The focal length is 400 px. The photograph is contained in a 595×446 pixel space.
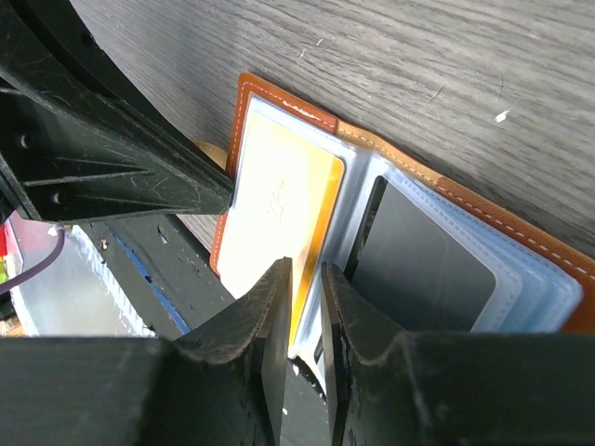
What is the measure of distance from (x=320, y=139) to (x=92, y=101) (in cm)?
8.4

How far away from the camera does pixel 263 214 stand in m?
0.169

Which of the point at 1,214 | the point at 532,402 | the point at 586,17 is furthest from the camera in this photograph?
the point at 1,214

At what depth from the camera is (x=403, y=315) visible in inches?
5.03

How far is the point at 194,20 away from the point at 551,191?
17.3 cm

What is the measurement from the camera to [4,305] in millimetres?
1427

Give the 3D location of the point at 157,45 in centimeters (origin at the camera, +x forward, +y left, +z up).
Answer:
(22.3, 7.7, 9.8)

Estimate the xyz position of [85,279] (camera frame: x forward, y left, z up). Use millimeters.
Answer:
(400, 209, -55)

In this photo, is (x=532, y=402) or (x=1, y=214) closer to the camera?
(x=532, y=402)

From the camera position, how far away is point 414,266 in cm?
12.3

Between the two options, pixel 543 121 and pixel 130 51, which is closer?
pixel 543 121

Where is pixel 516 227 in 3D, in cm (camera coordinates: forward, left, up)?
(10.3, -5.7, -0.1)

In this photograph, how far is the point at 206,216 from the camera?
22.0 centimetres

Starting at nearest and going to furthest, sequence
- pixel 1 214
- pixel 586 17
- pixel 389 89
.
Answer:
pixel 586 17 → pixel 389 89 → pixel 1 214

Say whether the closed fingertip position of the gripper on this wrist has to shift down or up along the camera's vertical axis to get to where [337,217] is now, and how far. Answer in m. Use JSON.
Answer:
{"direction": "up", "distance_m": 0.019}

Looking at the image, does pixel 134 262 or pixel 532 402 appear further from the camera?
pixel 134 262

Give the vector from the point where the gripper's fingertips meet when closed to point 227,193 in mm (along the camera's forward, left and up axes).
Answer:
(29, 33, 30)

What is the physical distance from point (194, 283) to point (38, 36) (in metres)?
0.148

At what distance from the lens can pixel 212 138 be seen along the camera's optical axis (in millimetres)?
202

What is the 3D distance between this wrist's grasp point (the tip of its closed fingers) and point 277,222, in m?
0.025

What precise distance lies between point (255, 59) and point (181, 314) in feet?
0.565

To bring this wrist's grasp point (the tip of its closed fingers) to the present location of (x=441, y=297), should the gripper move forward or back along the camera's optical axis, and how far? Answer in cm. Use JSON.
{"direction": "back", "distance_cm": 3.3}

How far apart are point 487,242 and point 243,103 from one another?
0.115 metres

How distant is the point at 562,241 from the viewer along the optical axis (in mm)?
98

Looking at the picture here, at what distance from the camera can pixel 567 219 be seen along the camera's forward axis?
97 mm

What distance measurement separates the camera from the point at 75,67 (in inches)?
5.86

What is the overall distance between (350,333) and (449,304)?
0.162 feet
